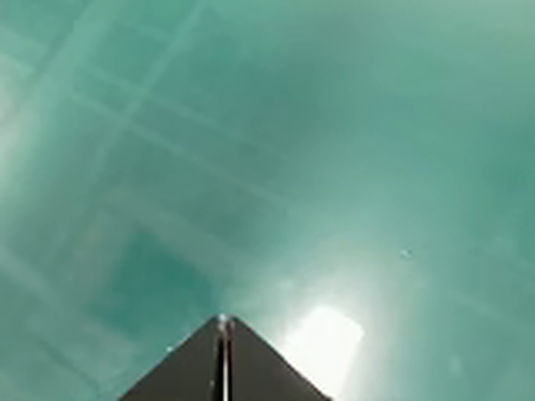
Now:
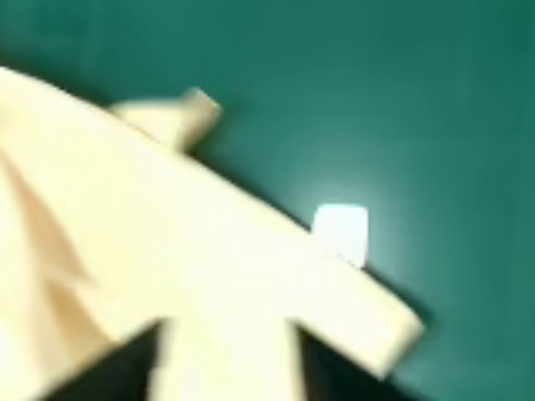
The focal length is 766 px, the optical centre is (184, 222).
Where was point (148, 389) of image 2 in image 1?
on the gripper
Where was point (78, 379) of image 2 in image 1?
on the gripper
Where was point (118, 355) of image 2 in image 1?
on the gripper
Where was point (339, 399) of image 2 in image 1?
on the gripper
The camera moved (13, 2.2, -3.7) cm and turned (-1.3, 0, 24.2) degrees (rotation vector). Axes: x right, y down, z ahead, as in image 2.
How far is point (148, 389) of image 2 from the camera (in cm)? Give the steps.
Match in image 1: it moves with the camera, so can't triangulate
Estimated depth ≈ 15.4 cm
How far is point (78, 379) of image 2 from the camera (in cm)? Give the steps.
Match in image 1: it moves with the camera, so can't triangulate
Estimated depth ≈ 13.4 cm
